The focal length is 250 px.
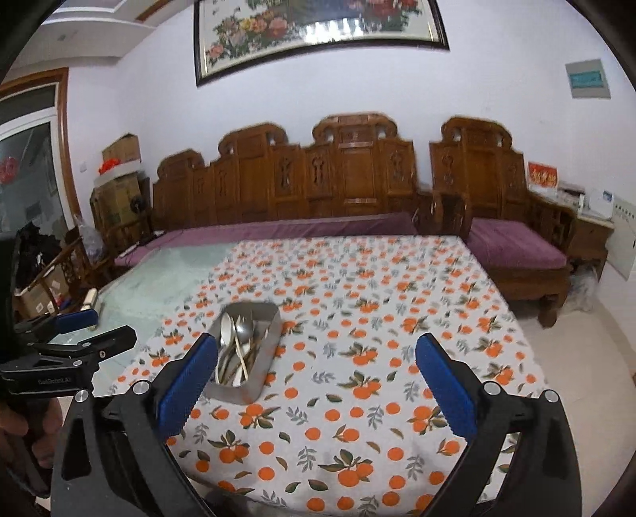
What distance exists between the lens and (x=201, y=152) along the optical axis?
1.601 meters

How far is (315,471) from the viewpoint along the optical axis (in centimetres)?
22.8

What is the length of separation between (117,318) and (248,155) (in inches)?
52.41

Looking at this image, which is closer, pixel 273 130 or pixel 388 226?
pixel 388 226

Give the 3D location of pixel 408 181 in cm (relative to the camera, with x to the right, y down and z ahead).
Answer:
(54.8, -51.5, 132.1)

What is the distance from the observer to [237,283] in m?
0.670

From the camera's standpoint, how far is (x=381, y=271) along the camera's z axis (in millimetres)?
645

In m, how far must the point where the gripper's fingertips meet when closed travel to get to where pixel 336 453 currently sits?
0.237

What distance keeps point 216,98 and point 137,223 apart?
1201mm

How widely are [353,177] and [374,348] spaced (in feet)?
3.973

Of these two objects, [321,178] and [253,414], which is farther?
[321,178]

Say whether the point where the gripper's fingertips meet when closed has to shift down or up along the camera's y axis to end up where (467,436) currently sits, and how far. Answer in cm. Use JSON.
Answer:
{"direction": "down", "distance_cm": 1.9}

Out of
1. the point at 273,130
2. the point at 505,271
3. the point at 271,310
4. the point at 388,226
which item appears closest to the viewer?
the point at 271,310

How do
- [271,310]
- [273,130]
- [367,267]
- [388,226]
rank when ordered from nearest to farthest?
1. [271,310]
2. [367,267]
3. [388,226]
4. [273,130]

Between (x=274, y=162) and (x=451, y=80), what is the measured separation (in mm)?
1312

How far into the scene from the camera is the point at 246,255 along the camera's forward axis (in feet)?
2.751

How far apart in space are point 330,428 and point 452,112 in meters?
1.676

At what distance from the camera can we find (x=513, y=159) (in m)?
1.077

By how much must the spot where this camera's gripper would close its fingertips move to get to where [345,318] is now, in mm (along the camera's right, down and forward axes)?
(58, 66, 367)

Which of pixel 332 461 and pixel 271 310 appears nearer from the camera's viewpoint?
pixel 332 461

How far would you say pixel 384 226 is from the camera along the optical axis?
1235 mm

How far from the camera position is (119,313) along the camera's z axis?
23.11 inches

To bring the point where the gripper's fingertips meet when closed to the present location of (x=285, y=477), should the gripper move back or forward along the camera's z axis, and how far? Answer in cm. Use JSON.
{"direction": "forward", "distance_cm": 9.3}

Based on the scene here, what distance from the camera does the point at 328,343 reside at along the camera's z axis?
17.23 inches

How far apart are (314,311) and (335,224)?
34.93 inches

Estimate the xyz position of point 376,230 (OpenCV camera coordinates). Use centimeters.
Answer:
(30.4, -19.1, 120.6)

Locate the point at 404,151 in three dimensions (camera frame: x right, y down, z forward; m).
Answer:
(0.529, -0.700, 1.282)
